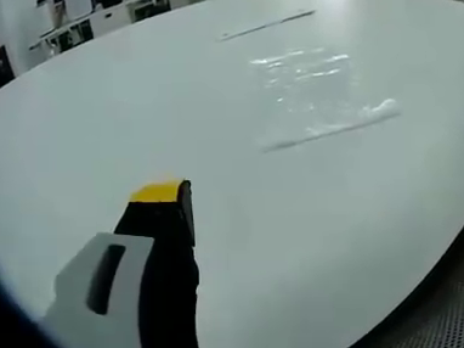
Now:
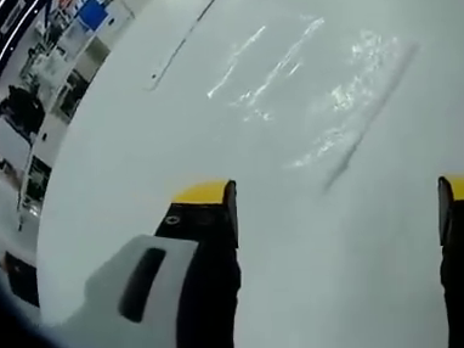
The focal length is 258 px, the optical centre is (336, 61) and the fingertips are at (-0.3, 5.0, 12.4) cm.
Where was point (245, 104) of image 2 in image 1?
[270, 85]
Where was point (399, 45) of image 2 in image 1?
[391, 105]
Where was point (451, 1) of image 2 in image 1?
[453, 101]
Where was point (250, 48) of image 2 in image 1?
[302, 55]
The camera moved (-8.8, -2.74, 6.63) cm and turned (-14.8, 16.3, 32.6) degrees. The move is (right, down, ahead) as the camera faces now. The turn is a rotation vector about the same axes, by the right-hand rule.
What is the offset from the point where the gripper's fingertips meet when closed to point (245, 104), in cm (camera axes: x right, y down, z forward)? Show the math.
Match in image 1: (270, 85)
Lens distortion: too large to triangulate
Depth by eye ≈ 28.4 cm
Right of the camera ≈ -10.5 cm
Down from the camera ≈ 5.0 cm
Offset = (right, down, depth) - fingertips = (-10.5, 5.0, 28.4) - (-0.3, 5.0, 12.4) = (-10.2, 0.0, 16.0) cm
Between the fingers? no
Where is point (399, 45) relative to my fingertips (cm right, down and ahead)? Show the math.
Match in image 1: (391, 105)
Lens distortion: small
Without the rotation = (391, 105) rotated by (14.8, -16.3, -32.6) degrees = (316, 25)
Shift in x = 316 - 399 = -83 px
Pixels from centre = 316 - 336 = -20 px
Depth = (focal length · move right - pixels from centre · move ahead) / shift = (258 · (-8.8) - (-20) · 6.63) / (-83) = (-2270.4 - (-132.6)) / (-83) = -2137.8 / (-83) = 25.8 cm
Right of the camera = (x - centre x) · depth / focal length = (399 - 336) · 25.8 / 258 = 6.3 cm
Down from the camera = (y - centre y) · depth / focal length = (45 - 61) · 25.8 / 258 = -1.6 cm
Offset = (right, down, depth) - fingertips = (6.3, -1.6, 25.8) - (-0.3, 5.0, 12.4) = (6.6, -6.6, 13.4) cm
Between the fingers? no
